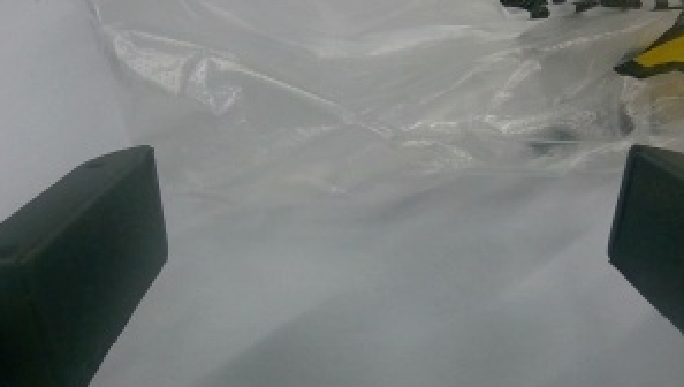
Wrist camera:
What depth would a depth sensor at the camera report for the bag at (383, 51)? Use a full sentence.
Relative to the camera, the bag at (383, 51) sits at a depth of 0.154 m.
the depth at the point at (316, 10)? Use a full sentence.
The camera is separated from the point at (316, 10) by 0.140 m.
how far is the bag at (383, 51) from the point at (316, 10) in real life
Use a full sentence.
In the real scene, the point at (316, 10) and the bag at (383, 51) are separated by 0.026 m, point to point.
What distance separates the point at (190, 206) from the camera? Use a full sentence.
The z-distance from the camera to the point at (190, 206) is 0.142 m.
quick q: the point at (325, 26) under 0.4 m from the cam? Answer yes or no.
yes
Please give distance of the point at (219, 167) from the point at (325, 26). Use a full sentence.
The point at (325, 26) lies at a distance from the point at (219, 167) of about 0.056 m.
